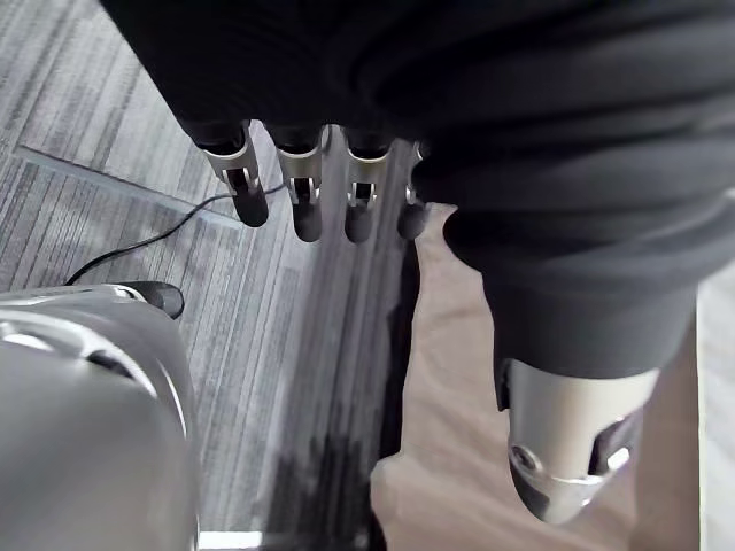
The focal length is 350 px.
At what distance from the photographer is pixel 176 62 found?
0.071 meters

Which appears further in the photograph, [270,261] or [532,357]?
[270,261]

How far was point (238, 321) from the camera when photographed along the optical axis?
0.571m

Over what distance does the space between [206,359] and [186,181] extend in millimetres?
292

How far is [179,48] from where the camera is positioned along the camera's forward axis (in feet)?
0.218

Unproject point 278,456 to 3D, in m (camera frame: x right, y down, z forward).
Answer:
(-0.159, 0.271, 0.555)

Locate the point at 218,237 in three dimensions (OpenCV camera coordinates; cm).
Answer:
(-26.6, -8.3, 58.0)

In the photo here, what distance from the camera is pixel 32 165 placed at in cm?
48.2

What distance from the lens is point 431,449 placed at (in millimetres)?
448

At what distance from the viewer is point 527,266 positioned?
0.061 meters

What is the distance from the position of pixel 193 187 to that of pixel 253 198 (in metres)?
0.502

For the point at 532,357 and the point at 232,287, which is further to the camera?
the point at 232,287

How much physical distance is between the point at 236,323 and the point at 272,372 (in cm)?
10.1

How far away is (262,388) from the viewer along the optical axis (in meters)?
0.567

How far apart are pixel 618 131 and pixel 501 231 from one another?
0.022 meters

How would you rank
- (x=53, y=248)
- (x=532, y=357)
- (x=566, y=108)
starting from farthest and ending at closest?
(x=53, y=248), (x=532, y=357), (x=566, y=108)

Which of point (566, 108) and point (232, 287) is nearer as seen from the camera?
point (566, 108)

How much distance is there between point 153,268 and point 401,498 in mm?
487

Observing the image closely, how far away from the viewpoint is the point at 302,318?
2.004 feet

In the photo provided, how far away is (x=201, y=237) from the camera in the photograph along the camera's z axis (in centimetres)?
56.9

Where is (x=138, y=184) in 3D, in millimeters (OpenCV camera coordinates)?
(-371, -158, 538)

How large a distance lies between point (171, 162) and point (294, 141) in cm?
54.0

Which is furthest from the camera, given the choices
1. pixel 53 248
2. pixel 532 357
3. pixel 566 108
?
pixel 53 248
